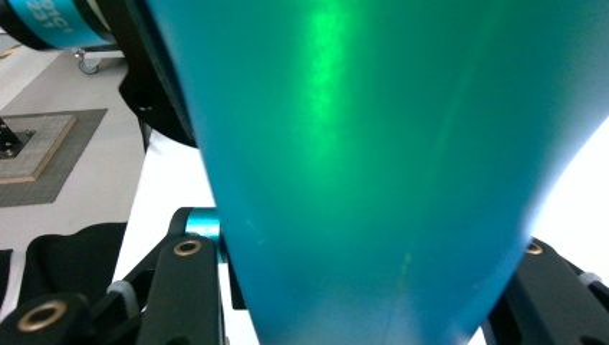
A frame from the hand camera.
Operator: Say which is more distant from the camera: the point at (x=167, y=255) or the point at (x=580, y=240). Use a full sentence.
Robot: Comparing the point at (x=580, y=240) and the point at (x=167, y=255), the more distant object is the point at (x=580, y=240).
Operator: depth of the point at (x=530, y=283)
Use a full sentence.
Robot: The picture puts the point at (x=530, y=283) at a depth of 66 mm.
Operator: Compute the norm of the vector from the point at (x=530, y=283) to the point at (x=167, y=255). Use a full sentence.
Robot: The distance separating the point at (x=530, y=283) and the point at (x=167, y=255) is roughly 81 mm.
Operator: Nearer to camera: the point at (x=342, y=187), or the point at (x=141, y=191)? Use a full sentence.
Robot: In this photo, of the point at (x=342, y=187) and the point at (x=141, y=191), the one closer to the camera is the point at (x=342, y=187).
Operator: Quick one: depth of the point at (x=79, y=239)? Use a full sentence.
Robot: The distance between the lens and the point at (x=79, y=239) is 343 mm.
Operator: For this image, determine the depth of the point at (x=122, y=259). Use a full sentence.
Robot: In this image, the depth of the point at (x=122, y=259) is roughly 212 mm.
